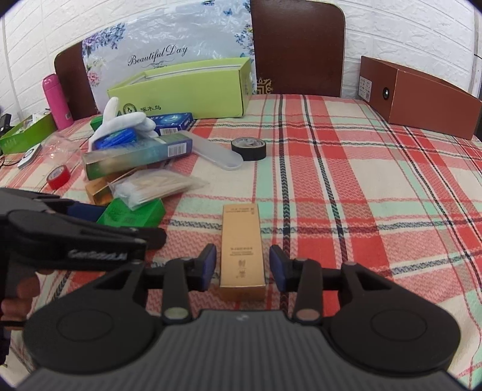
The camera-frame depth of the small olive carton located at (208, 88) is 34.7 centimeters.
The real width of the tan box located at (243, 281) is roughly 2.5 centimeters.
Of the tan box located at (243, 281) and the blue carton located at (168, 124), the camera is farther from the blue carton.
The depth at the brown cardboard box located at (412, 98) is 29.7 centimeters.
